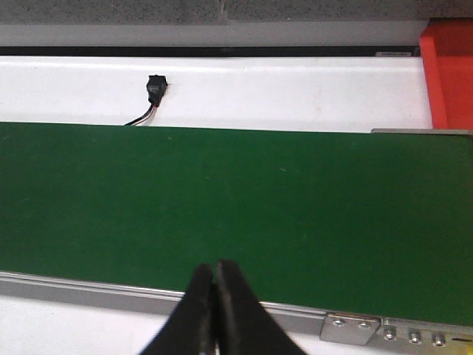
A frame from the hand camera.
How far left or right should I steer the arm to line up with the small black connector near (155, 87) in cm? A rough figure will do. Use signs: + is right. -7
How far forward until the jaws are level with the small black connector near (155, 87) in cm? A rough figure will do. 39
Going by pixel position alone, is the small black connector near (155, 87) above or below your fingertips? above
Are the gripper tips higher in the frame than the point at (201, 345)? yes
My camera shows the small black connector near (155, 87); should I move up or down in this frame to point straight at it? up
